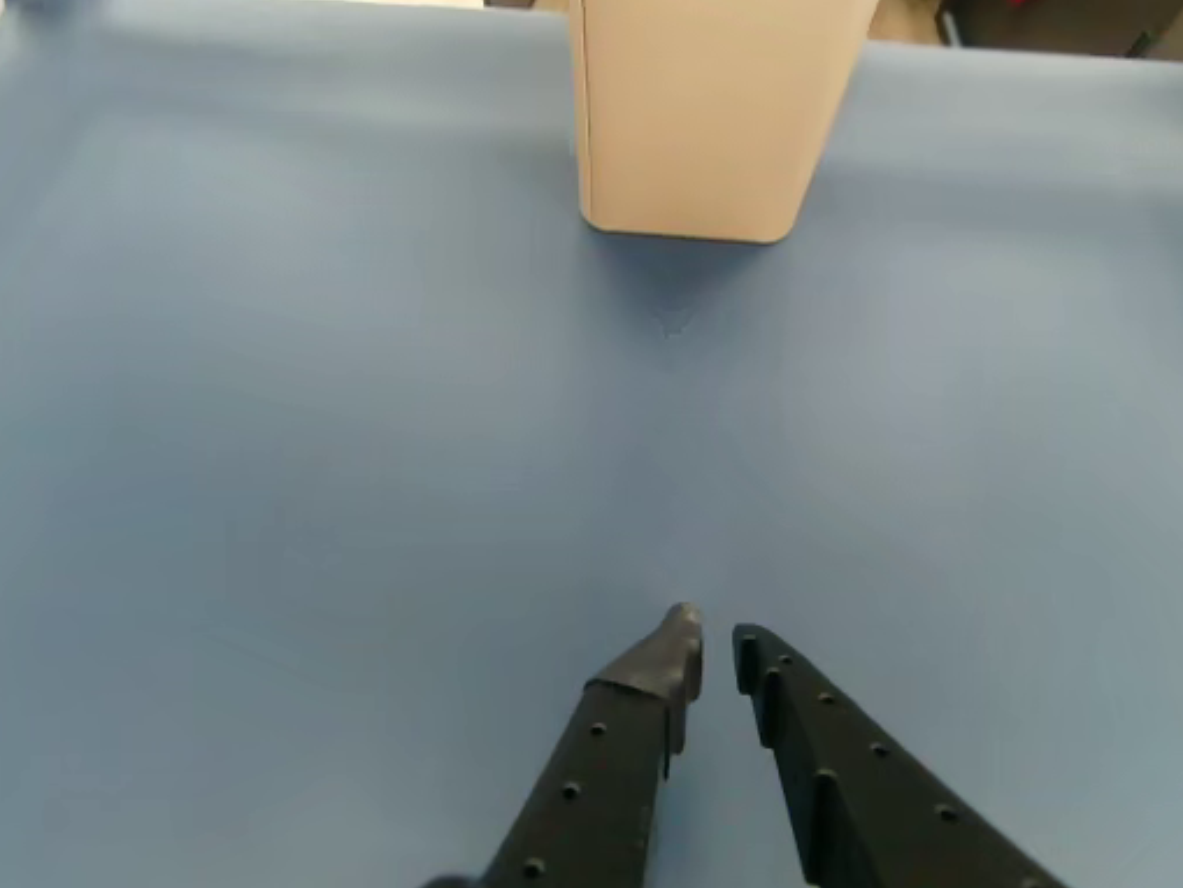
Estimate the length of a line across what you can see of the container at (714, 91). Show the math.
Actual size ≈ 7.4 cm
Edges: (572, 51), (858, 51)
Apparent size = 858 - 572 = 286 px
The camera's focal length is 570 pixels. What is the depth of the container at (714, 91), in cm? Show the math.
Depth = focal length × actual size / apparent size = 570 × 7.4 / 286 = 14.7 cm
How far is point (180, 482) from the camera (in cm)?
16.0
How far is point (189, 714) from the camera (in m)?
0.137
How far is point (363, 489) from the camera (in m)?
0.161
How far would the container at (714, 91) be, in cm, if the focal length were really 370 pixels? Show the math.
Depth = focal length × actual size / apparent size = 370 × 7.4 / 286 = 9.6 cm
